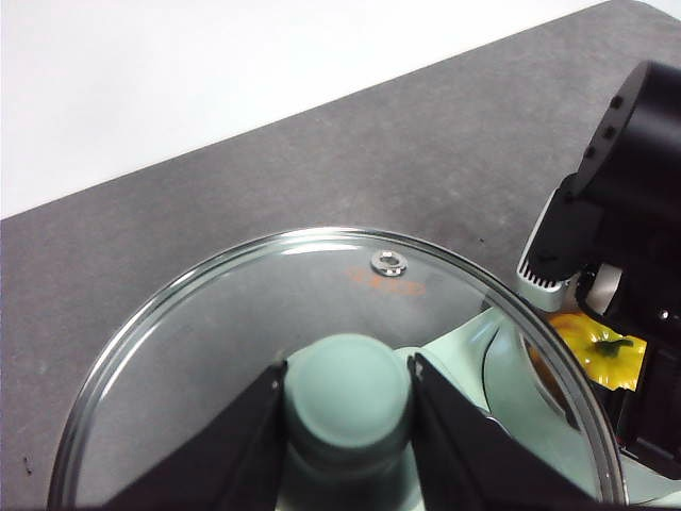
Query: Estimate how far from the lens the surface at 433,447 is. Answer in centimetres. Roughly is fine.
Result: About 9 centimetres
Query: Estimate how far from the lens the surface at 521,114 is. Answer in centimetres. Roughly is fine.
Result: About 65 centimetres
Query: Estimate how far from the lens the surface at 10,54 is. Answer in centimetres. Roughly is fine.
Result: About 41 centimetres
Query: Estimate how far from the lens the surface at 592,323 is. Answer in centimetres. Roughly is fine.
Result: About 33 centimetres
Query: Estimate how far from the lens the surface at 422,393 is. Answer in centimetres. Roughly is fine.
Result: About 10 centimetres
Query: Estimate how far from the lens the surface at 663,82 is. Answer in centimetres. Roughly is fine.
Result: About 17 centimetres
